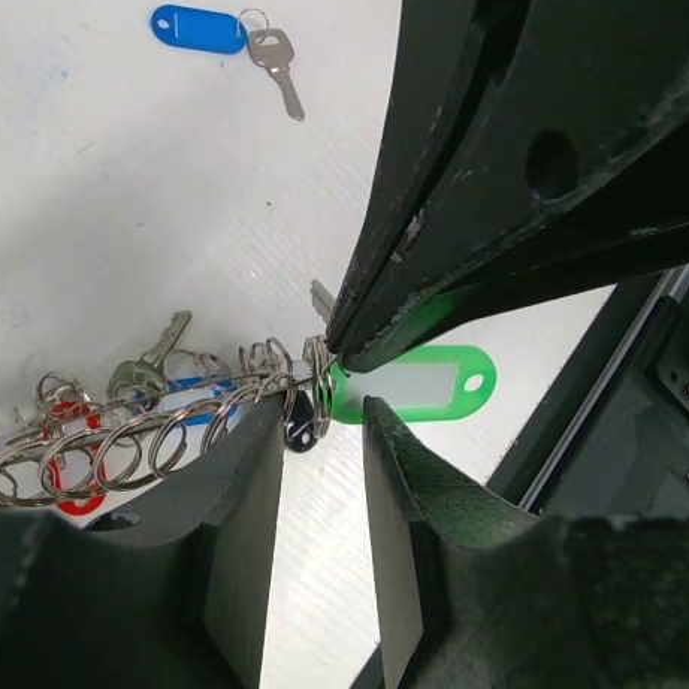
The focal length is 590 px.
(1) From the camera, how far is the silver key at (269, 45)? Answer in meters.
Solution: 0.313 m
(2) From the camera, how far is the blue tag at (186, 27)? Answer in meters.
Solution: 0.295 m
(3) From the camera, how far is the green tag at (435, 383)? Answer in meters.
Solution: 0.158 m
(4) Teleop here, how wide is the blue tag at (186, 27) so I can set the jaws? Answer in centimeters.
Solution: 2.2 cm
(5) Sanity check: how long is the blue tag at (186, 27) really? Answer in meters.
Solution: 0.047 m
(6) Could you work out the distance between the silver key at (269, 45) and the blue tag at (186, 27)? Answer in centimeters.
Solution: 4.5 cm
